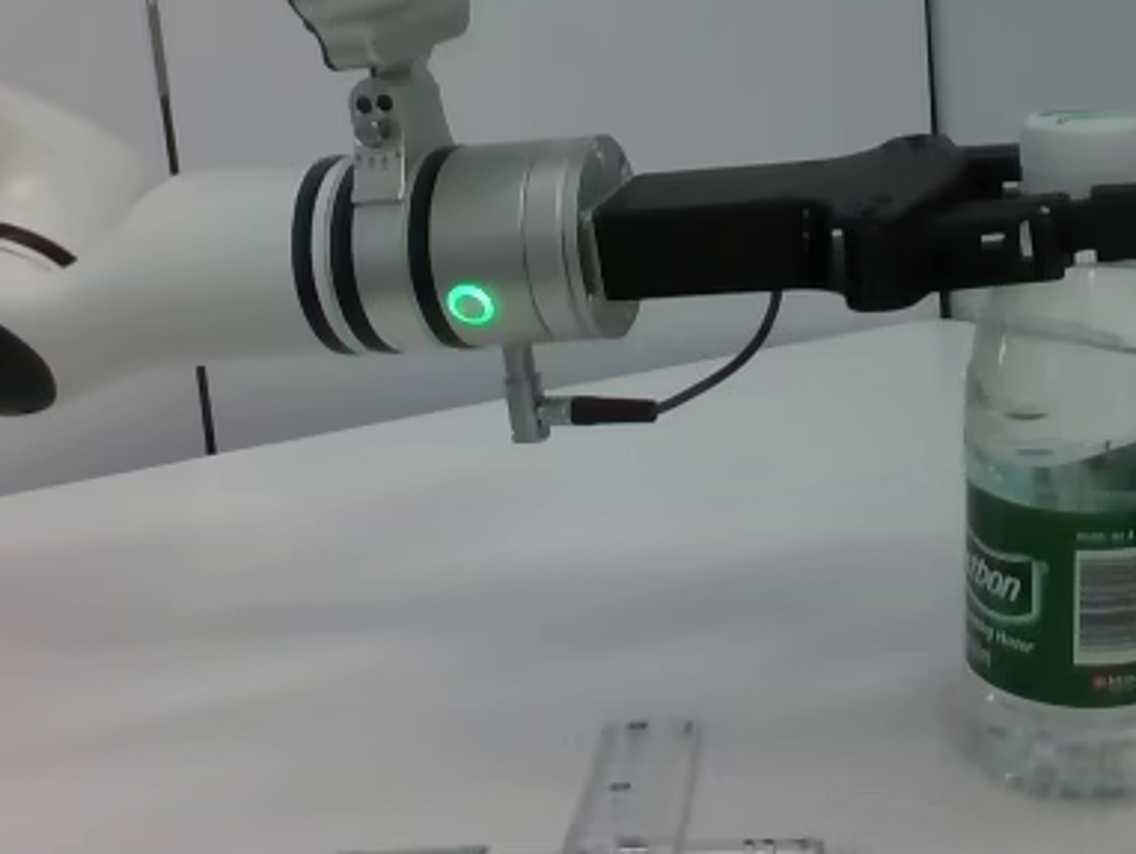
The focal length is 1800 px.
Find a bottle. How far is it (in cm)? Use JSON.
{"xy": [1078, 429], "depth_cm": 46.0}
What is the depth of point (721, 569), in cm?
67.1
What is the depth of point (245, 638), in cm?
63.8
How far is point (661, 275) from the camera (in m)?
0.487
